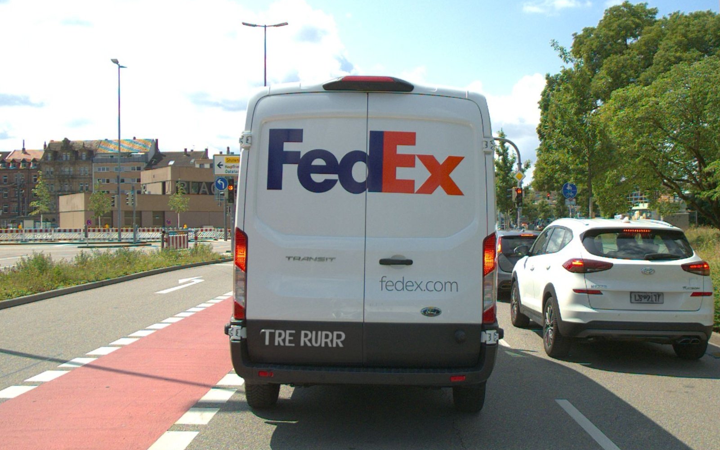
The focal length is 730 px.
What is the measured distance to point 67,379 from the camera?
7138mm

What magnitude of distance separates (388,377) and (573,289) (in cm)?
388

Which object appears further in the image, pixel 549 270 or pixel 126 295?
pixel 126 295

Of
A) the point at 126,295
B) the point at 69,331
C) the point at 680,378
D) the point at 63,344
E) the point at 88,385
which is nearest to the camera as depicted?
the point at 88,385

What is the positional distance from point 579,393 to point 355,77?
11.9ft

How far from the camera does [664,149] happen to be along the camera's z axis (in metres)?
30.8

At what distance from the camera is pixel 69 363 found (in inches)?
320

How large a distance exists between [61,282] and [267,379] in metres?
12.5

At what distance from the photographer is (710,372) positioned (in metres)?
7.75

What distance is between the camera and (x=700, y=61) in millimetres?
31887

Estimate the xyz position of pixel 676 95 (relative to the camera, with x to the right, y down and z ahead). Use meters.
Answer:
(12.92, -5.07, 29.22)

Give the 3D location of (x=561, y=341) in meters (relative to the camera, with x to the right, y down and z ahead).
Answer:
(2.37, 1.31, 8.47)

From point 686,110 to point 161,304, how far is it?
82.6 ft

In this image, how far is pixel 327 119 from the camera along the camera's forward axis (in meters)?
5.25

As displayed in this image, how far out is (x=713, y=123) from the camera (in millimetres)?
28601

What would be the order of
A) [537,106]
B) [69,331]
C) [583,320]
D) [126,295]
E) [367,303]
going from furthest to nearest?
[537,106] → [126,295] → [69,331] → [583,320] → [367,303]

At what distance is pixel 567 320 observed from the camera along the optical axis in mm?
8275

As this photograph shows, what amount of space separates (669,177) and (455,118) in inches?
1138

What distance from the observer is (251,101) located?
5347mm

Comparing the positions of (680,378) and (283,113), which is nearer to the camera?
(283,113)

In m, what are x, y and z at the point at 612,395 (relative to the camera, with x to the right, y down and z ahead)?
(2.35, 1.52, 6.68)

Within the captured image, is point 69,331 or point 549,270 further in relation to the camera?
point 69,331

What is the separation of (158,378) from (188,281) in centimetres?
1177
